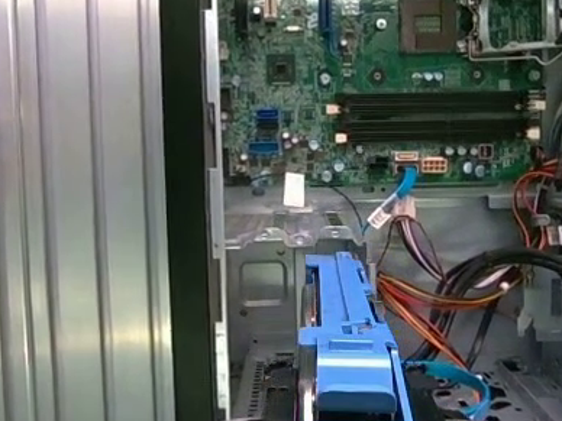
Work out which of pixel (193, 224) and pixel (23, 125) is closer to the camera. Format: JSON -> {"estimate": "pixel (193, 224)"}
Estimate the distance between the camera and pixel (413, 323). Measure in inches. A rough figure will do. Format: JSON -> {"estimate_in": 15}
How far away does pixel (454, 39) sit from the point where this was shot (inches)? A rough figure will do. Format: JSON -> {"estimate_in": 16}
I'd like the distance from the camera to pixel (512, 103). Measure in inches. A rough figure will do. Format: JSON -> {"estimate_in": 16}
What depth would a depth sensor at the camera report for pixel (152, 119) (inches)? A rough figure will do. Format: JSON -> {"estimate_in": 17}
Determine whether pixel (472, 136) is positioned at a distance of less than 20 inches from the camera. Format: JSON -> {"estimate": true}
How far is pixel (193, 224) away from pixel (512, 103) (inches)? A rough figure will do. Format: JSON -> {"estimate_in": 10}
How distant is pixel (413, 323) from pixel (152, 119) (inches)? A rough figure will do. Format: JSON -> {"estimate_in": 10}
